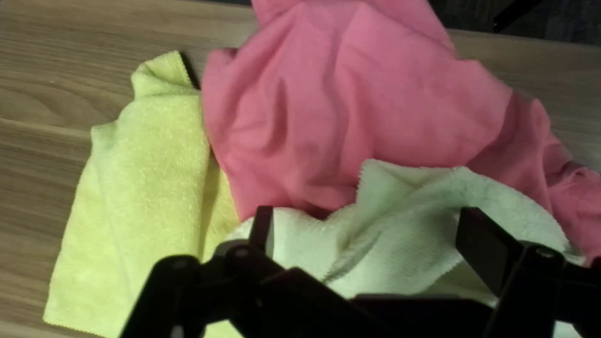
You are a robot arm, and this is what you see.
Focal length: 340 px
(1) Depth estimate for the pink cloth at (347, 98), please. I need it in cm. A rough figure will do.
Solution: 21 centimeters
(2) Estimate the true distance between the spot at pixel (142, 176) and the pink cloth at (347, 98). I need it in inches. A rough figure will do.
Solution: 5 inches
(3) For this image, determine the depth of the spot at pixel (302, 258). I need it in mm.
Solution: 215 millimeters
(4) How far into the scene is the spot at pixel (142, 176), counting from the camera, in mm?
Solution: 214 millimeters
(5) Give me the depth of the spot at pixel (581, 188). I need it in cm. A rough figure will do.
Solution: 22 centimeters
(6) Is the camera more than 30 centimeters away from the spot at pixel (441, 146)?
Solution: nope
